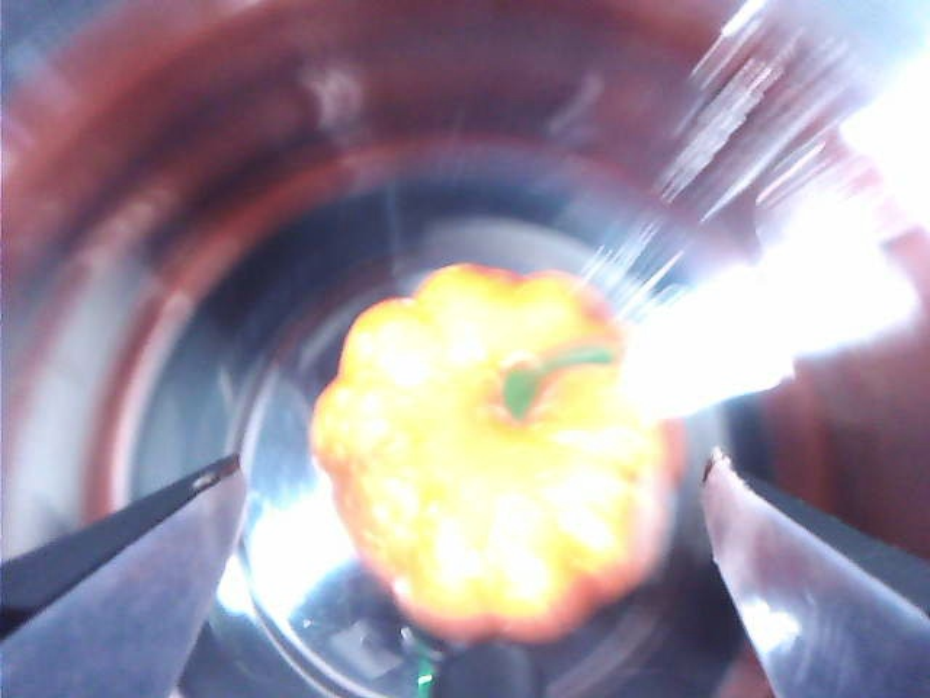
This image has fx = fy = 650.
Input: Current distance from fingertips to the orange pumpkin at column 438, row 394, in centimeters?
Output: About 1.8 cm straight-line.
